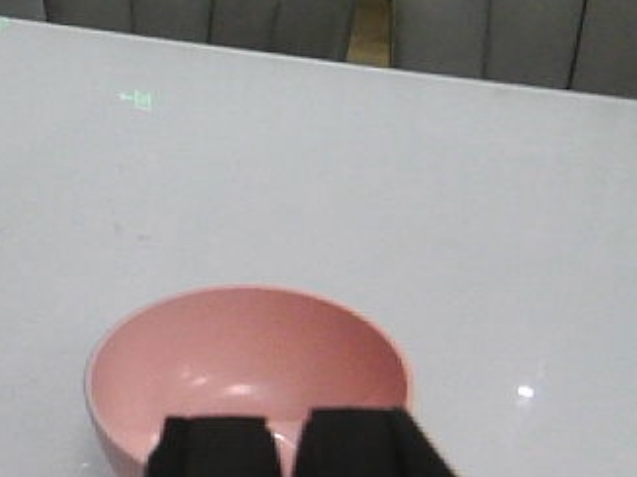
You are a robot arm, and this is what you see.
| foreground pick, the bowl located at (246, 365) vs the point at (304, 90) | The bowl located at (246, 365). |
| depth to the point at (302, 32) | 49.5 inches. |
| range to the point at (528, 224) | 25.4 inches. |
| the point at (252, 368) depth from viewpoint | 17.8 inches. |
